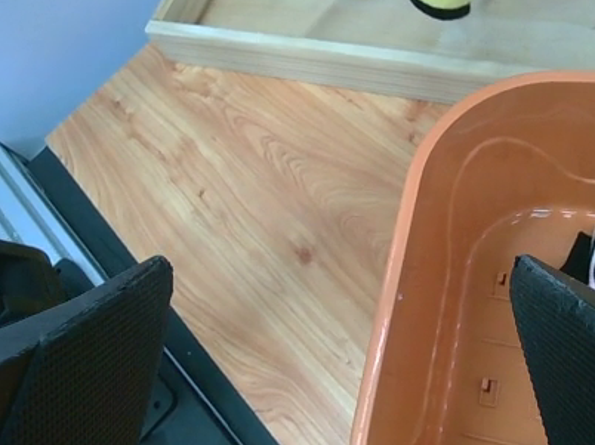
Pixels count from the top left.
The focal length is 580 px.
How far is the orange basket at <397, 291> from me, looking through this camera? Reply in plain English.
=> Estimated at 281 mm.
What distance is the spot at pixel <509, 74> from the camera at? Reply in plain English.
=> Estimated at 435 mm.
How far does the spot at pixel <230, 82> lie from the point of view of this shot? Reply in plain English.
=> 609 mm or so.
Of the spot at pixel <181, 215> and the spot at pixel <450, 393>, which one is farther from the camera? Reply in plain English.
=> The more distant is the spot at pixel <181, 215>.
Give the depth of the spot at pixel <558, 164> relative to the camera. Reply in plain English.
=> Looks like 361 mm.
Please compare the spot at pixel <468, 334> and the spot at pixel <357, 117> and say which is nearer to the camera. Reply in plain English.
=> I'd say the spot at pixel <468, 334>.
